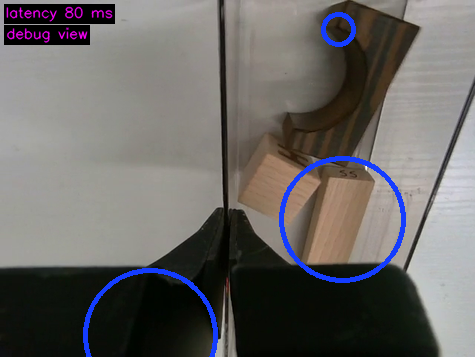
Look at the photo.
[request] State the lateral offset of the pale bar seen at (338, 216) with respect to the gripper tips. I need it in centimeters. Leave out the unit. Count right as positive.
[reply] 6.1
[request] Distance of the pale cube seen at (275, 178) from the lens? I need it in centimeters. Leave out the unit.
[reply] 14.1
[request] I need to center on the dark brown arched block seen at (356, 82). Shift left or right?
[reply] right
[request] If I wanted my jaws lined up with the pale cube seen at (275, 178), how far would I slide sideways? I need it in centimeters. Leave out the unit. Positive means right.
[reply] 2.3
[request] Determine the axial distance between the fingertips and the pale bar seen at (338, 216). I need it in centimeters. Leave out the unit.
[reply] 0.5
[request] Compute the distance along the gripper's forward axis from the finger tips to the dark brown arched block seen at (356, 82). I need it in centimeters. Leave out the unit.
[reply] 3.5
